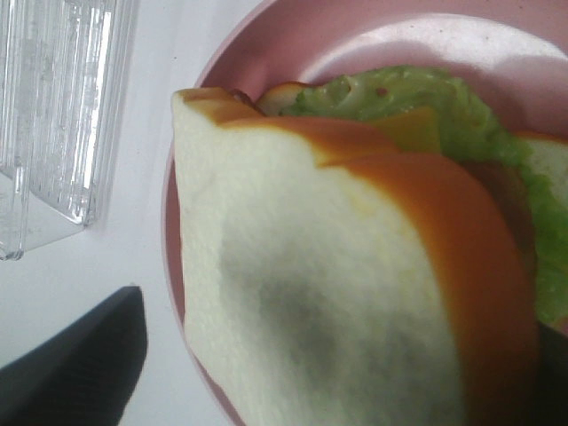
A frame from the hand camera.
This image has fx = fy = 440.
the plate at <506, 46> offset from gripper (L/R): right: 2.8 inches
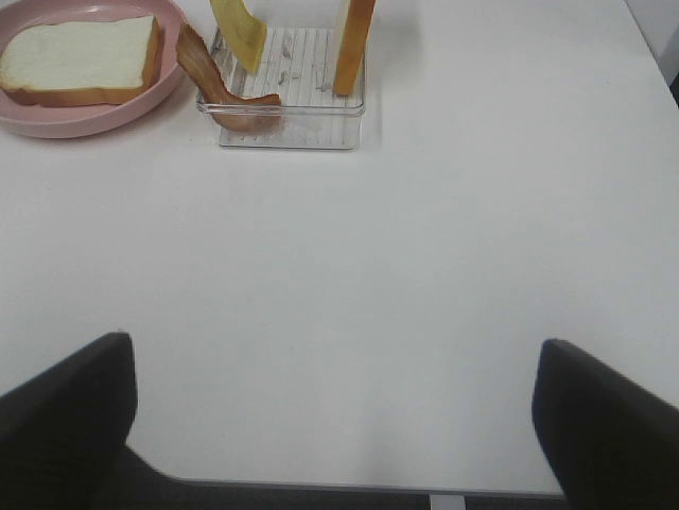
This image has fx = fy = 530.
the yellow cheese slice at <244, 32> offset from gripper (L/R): left: 3.1 inches
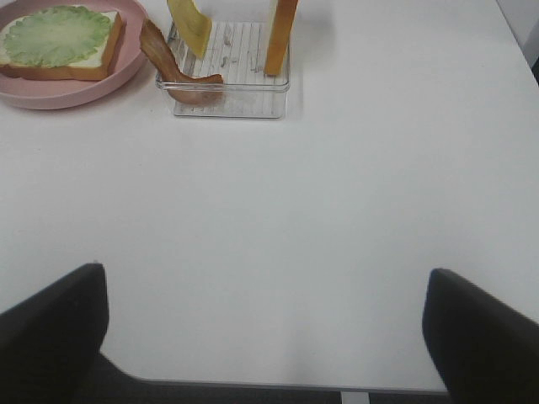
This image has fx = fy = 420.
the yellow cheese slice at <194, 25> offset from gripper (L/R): left: 3.1 inches
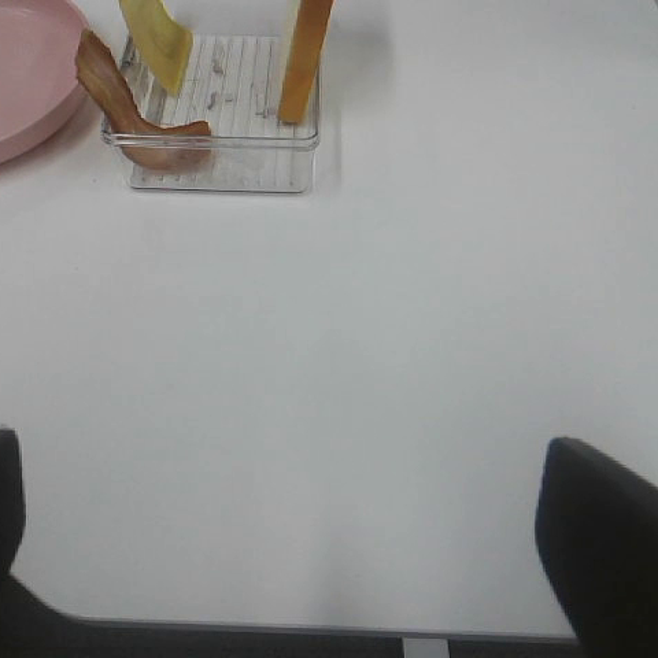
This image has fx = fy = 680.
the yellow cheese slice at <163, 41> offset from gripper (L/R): left: 3.1 inches
